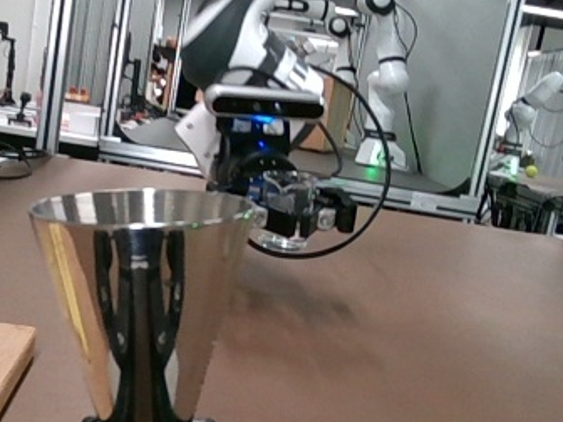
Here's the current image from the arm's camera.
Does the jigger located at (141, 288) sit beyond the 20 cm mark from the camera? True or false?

false

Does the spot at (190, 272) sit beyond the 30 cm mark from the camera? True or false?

false

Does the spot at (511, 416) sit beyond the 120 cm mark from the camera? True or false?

false

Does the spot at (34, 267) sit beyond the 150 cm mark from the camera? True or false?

false

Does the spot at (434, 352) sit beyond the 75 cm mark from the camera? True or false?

false

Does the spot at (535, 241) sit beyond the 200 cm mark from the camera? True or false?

false

